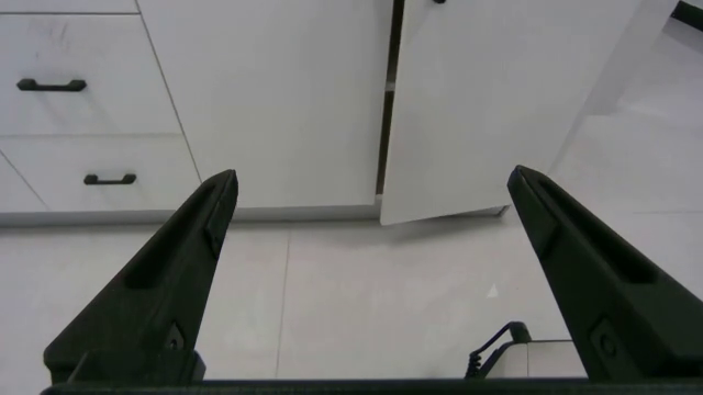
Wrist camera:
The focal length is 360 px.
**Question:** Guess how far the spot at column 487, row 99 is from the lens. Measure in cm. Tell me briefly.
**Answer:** Depth: 66.3 cm.

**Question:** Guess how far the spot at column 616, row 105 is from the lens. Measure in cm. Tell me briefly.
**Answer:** Depth: 147.4 cm.

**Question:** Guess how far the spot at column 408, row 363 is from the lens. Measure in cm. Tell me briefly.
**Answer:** Depth: 72.6 cm.

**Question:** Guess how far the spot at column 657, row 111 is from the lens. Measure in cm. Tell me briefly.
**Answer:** Depth: 146.4 cm.

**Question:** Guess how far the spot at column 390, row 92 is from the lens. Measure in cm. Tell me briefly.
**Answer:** Depth: 69.2 cm.

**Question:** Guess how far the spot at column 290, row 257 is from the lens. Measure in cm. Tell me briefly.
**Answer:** Depth: 88.8 cm.

